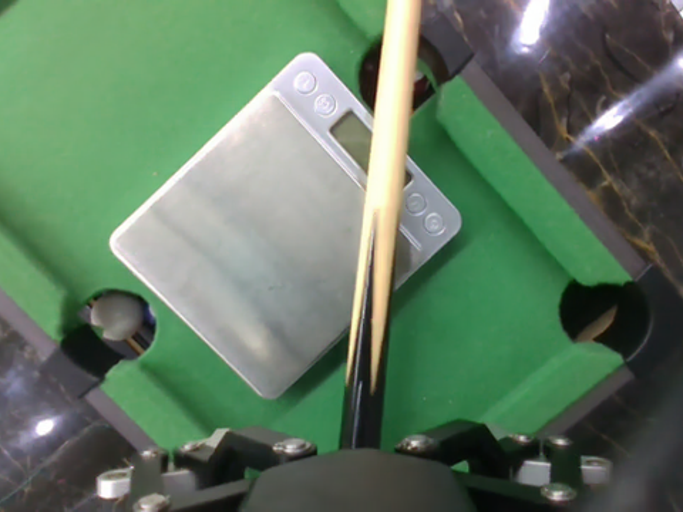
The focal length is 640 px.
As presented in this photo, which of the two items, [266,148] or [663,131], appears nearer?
[266,148]

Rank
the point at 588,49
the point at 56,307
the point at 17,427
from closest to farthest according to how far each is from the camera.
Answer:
the point at 56,307 → the point at 588,49 → the point at 17,427

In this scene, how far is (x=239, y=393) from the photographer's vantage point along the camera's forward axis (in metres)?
0.309

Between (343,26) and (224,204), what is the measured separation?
3.76 inches

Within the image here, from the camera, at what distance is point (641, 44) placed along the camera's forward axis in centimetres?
33.9

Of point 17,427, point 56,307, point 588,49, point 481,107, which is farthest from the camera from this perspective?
point 17,427

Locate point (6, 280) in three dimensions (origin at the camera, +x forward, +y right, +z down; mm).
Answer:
(291, -147, 11)

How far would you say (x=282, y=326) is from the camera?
0.294m

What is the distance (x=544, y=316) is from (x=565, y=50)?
0.476 feet

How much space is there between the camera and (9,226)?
0.982 ft

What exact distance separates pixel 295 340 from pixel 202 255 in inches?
2.23

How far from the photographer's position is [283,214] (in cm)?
28.6

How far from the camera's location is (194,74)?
11.48 inches

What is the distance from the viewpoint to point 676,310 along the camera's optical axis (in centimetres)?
28.5

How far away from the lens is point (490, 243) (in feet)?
0.982

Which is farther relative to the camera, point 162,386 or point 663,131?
point 663,131

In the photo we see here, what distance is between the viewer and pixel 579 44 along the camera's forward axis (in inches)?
13.34

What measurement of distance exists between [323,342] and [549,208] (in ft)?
0.387

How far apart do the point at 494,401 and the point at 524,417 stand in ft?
0.057

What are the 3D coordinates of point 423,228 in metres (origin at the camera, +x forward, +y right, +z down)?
(0.288, 0.037, -0.013)

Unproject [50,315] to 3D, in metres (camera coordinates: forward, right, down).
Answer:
(0.294, -0.130, 0.026)

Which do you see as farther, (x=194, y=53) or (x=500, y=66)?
(x=500, y=66)

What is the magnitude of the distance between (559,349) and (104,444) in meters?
0.257
